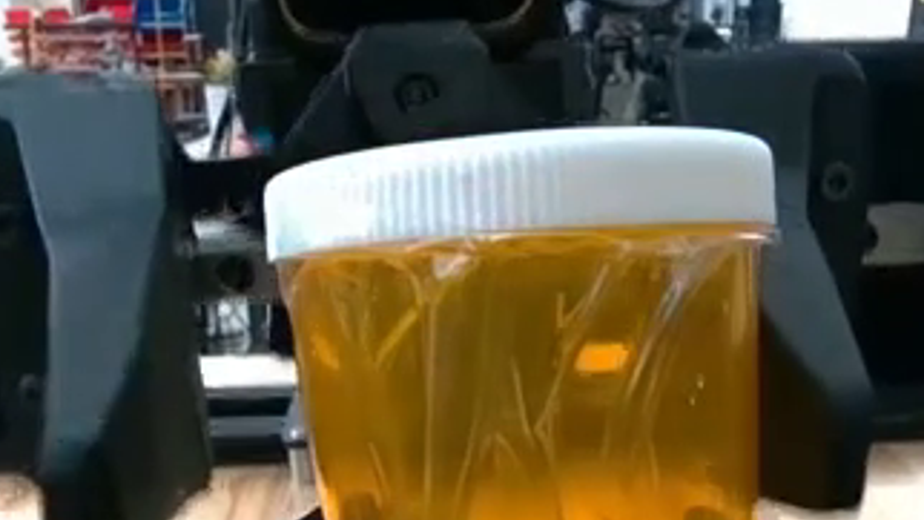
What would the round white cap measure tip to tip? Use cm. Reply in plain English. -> It's 4.4 centimeters long.
